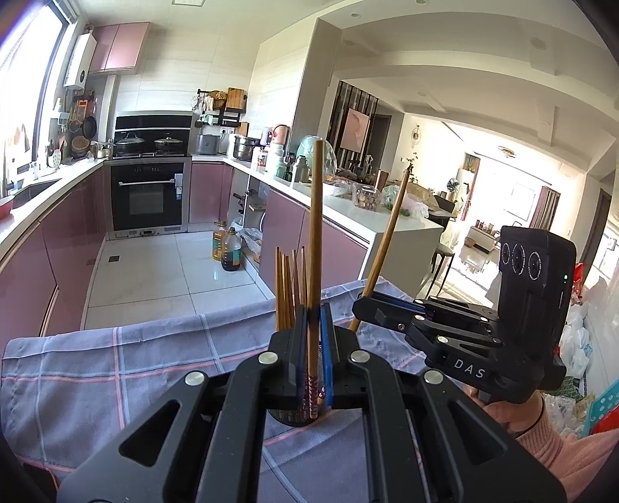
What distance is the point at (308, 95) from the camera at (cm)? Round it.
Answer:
Around 161 cm.
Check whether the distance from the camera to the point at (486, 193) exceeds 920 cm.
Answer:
No.
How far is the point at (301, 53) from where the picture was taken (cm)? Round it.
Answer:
Around 147 cm.
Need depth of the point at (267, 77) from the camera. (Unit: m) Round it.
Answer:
Around 1.96 m.
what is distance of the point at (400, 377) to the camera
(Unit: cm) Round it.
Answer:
Around 7 cm.
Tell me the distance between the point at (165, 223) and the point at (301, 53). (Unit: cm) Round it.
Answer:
Around 201 cm.
